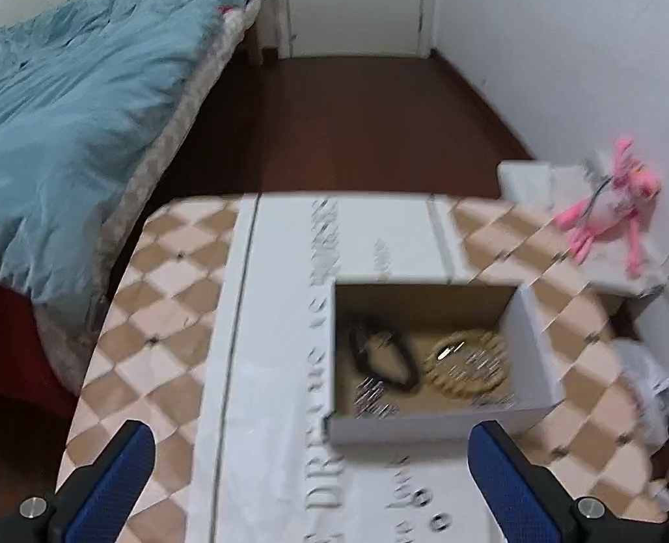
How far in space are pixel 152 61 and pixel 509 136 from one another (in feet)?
4.46

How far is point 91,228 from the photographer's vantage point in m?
0.42

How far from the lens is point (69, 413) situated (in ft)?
1.70

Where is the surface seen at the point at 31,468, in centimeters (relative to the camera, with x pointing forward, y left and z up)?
(64.4, 70.3, -44.3)

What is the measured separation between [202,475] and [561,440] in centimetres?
32.4

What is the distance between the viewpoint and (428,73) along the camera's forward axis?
207.7cm

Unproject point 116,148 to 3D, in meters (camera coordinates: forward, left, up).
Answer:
(0.501, 0.312, 0.187)

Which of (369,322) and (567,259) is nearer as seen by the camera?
(369,322)

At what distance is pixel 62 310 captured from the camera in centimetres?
38.5

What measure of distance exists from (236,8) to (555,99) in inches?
51.85

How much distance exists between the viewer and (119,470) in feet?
0.26

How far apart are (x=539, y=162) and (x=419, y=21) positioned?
1.39 metres

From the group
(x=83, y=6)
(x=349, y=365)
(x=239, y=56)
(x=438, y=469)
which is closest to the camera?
(x=438, y=469)

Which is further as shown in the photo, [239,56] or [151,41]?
[239,56]

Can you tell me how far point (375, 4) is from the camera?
1984mm

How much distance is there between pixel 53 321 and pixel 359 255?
384mm

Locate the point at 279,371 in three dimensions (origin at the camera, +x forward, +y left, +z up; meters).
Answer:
(0.355, 0.050, -0.091)

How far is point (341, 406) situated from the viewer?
330 millimetres

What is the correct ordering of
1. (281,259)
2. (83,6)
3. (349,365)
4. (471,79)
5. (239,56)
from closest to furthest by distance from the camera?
1. (349,365)
2. (281,259)
3. (83,6)
4. (471,79)
5. (239,56)

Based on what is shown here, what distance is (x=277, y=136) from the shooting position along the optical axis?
1.52 meters

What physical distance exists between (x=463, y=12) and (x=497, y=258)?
187.5cm

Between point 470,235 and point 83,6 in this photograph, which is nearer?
point 470,235

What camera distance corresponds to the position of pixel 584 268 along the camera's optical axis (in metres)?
0.79
